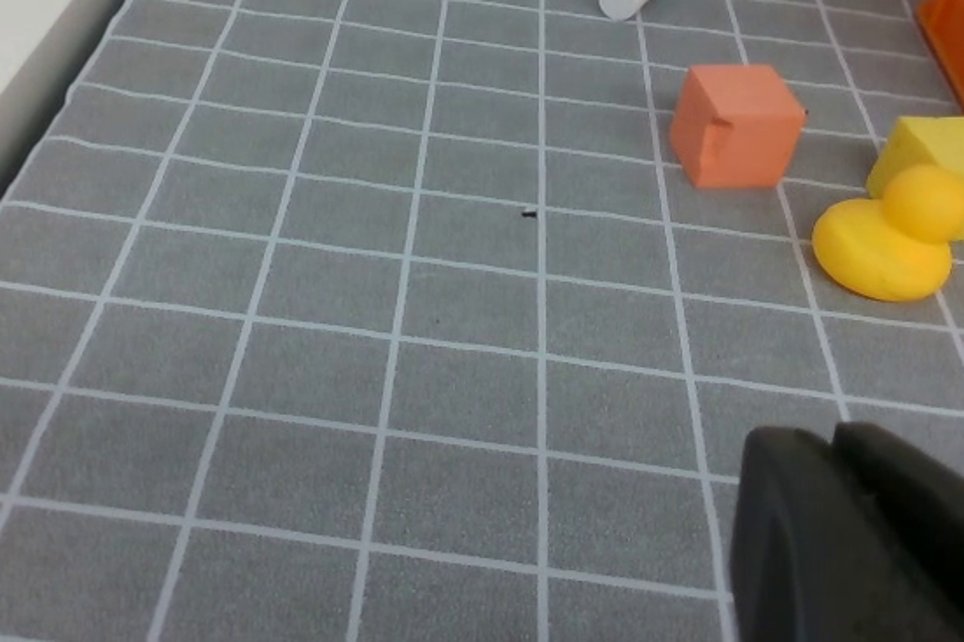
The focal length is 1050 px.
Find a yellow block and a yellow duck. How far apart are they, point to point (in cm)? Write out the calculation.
Yellow block: at (943, 142), depth ≈ 39.8 cm
Yellow duck: at (880, 247), depth ≈ 37.3 cm
Offset in the image plane ≈ 5.2 cm
Depth offset = 39.8 − 37.3 = 2.5 cm
Distance = √(offset in the image plane² + depth offset²) = √(5.2² + 2.5²) = 5.8 cm
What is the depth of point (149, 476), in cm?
29.8
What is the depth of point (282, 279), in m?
0.36
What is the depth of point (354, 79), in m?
0.46
